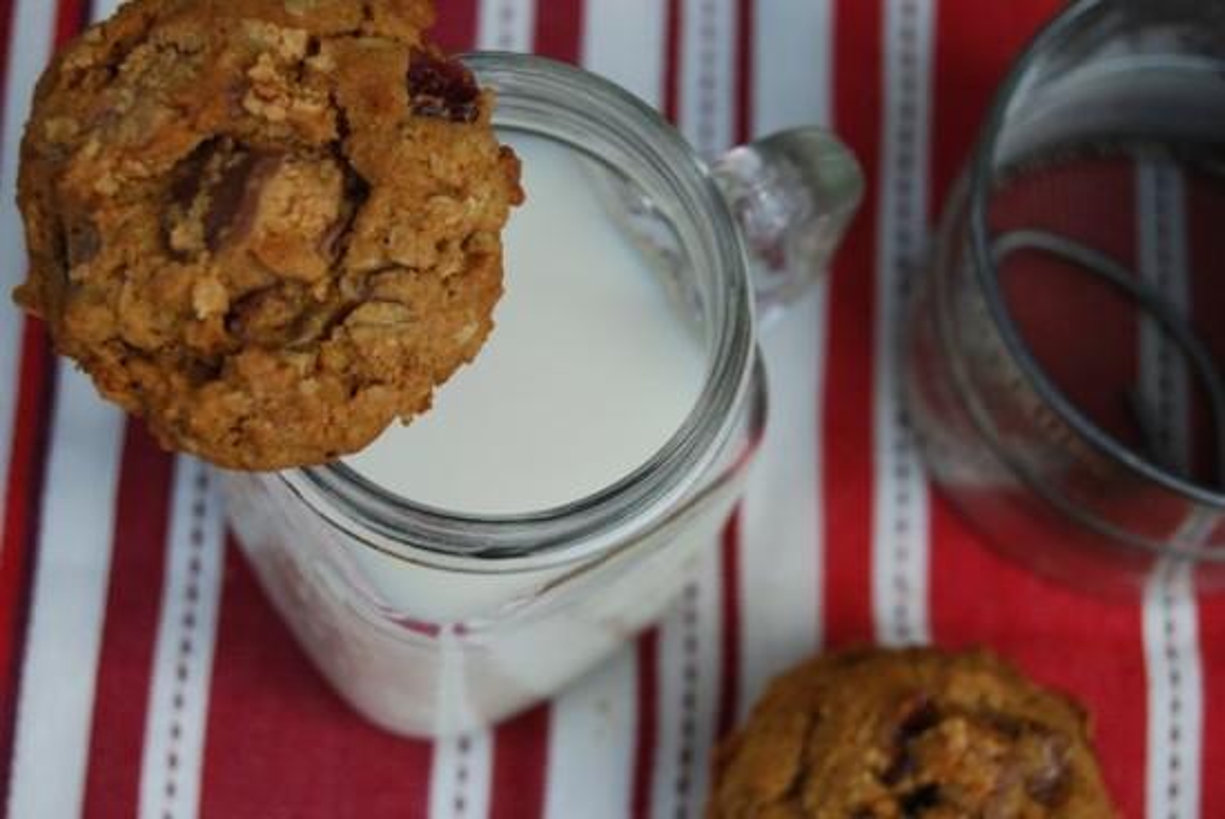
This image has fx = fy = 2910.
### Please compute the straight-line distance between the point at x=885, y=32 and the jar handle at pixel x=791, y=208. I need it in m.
0.110 metres

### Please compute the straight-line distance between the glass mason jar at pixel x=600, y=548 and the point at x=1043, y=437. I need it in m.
0.106 metres

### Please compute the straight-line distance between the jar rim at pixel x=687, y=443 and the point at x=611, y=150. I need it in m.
0.052 metres

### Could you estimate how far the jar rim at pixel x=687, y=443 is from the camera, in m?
0.430 metres

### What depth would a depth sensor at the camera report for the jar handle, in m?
0.461 metres

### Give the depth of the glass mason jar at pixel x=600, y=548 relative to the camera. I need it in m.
0.437 metres

